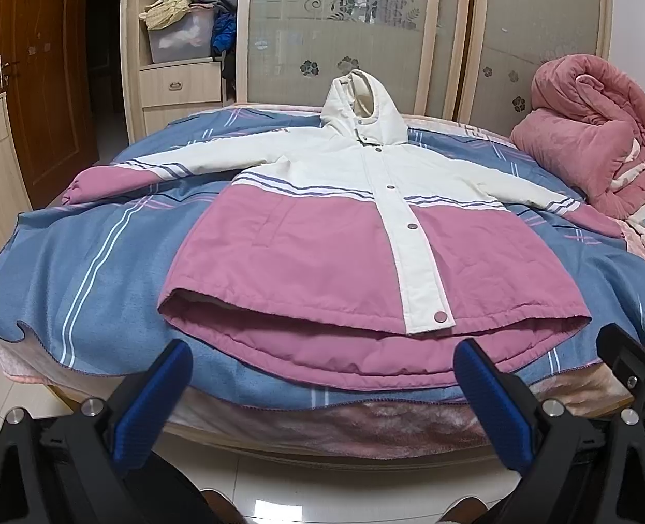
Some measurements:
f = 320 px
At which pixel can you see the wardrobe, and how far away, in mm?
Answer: 352,9, 985 mm
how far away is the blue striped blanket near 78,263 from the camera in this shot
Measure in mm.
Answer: 350 mm
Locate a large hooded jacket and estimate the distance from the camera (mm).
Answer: 321,252, 382 mm
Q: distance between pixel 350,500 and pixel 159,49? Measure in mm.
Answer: 1845 mm
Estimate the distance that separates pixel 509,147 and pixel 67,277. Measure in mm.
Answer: 1329 mm
